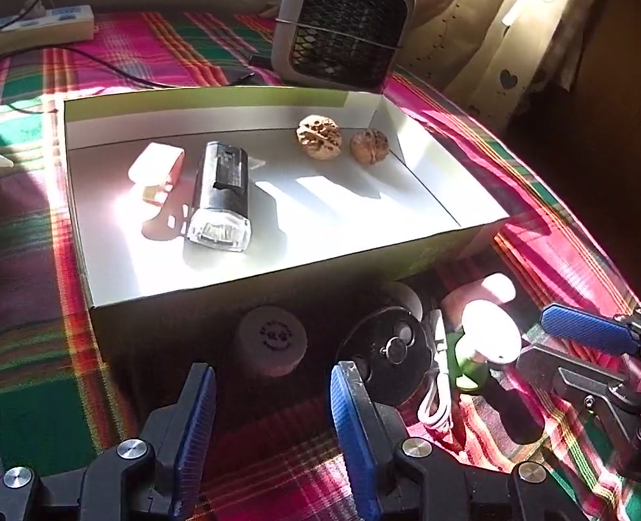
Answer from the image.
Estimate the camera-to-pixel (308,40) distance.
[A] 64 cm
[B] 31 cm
B
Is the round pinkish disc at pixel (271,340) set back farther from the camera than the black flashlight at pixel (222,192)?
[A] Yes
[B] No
B
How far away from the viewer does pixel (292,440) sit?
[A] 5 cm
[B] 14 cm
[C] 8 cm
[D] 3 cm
B
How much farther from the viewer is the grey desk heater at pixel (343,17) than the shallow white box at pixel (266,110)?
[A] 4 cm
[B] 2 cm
A
